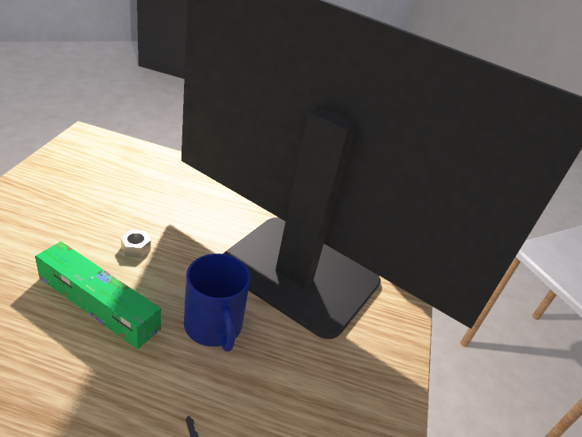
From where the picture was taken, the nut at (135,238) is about seventy-seven centimetres away.
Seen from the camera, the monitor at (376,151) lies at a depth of sixty centimetres.
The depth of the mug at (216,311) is sixty-one centimetres.
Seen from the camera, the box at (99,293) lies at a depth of sixty-three centimetres.
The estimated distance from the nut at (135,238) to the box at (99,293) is fifteen centimetres.
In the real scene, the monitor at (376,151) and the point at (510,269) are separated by one hundred ten centimetres, point to point.
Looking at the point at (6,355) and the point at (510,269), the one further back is the point at (510,269).
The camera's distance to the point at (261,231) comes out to eighty-three centimetres.
